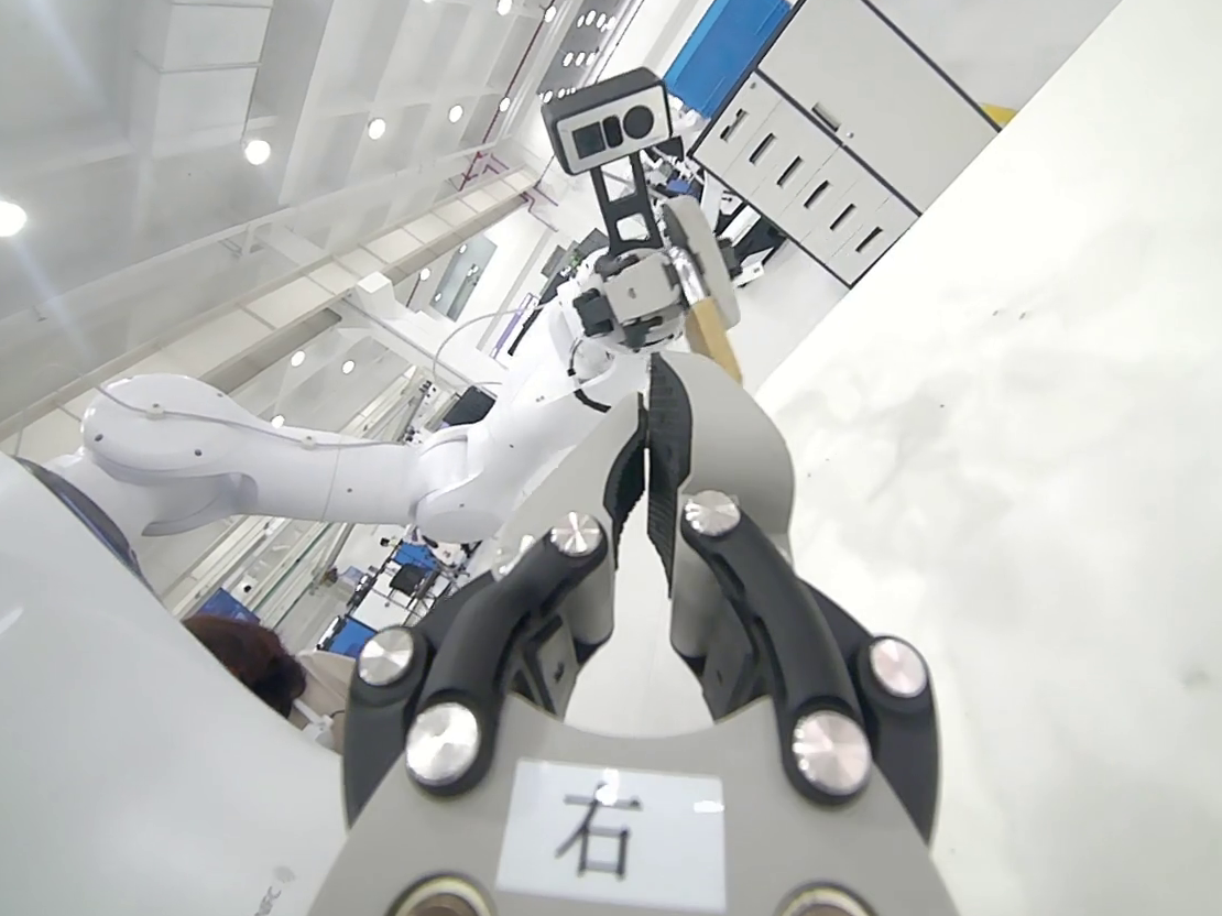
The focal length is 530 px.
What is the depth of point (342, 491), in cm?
54.6
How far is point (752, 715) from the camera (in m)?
0.061
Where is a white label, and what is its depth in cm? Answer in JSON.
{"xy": [589, 832], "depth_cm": 4.9}
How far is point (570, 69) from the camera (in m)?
5.778
